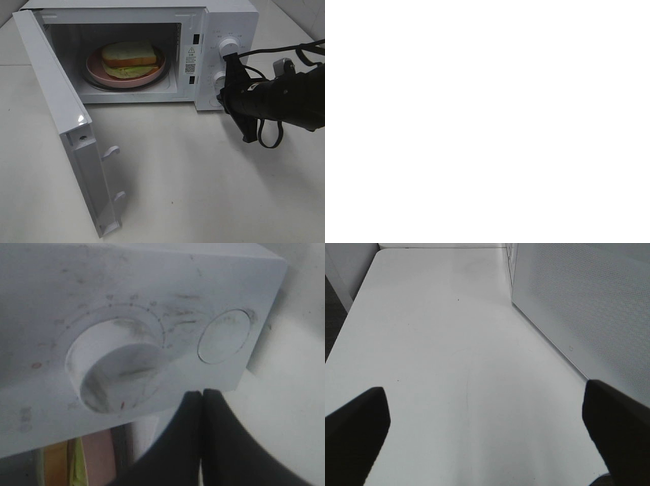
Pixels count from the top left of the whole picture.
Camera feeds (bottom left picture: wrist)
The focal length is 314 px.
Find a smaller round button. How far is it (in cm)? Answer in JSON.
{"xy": [225, 335], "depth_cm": 16.7}
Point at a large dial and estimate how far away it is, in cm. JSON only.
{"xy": [115, 364], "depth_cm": 11.4}
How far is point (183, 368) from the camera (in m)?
0.163
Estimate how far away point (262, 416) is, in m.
0.217
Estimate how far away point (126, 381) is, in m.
0.122
